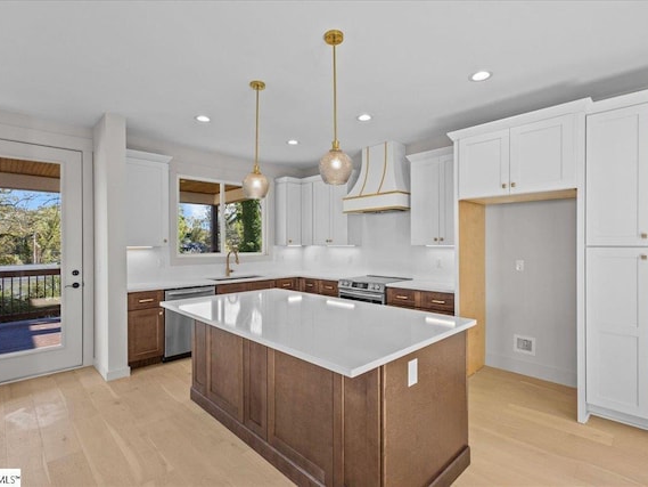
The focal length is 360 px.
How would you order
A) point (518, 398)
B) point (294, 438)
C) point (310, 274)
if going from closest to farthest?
point (294, 438)
point (518, 398)
point (310, 274)

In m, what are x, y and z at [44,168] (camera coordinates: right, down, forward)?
(-2.92, -0.79, 3.78)

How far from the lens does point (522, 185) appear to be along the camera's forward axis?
302 centimetres

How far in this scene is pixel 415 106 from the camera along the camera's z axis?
11.0ft

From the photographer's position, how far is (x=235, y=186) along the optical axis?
5.46 meters

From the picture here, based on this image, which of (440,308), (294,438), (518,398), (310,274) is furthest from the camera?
(310,274)

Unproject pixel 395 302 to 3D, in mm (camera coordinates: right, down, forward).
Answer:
(813, 671, 4036)

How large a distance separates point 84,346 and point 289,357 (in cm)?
314

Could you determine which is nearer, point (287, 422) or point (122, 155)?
point (287, 422)

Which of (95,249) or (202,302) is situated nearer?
(202,302)

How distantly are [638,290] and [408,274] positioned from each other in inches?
96.4

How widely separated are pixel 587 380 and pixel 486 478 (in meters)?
1.30

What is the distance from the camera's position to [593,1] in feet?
6.14

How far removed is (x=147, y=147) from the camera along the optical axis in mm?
4497

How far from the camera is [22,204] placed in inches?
145

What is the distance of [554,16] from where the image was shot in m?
1.99

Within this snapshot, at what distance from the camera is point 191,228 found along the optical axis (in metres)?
5.03

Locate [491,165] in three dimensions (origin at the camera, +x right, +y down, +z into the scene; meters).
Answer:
(1.52, -0.70, 3.21)

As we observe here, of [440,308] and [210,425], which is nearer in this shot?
[210,425]

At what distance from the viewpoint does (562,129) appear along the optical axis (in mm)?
2796

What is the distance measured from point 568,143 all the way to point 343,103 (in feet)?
6.16

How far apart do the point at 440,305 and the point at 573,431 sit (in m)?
1.47

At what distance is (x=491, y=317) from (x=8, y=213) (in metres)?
5.12
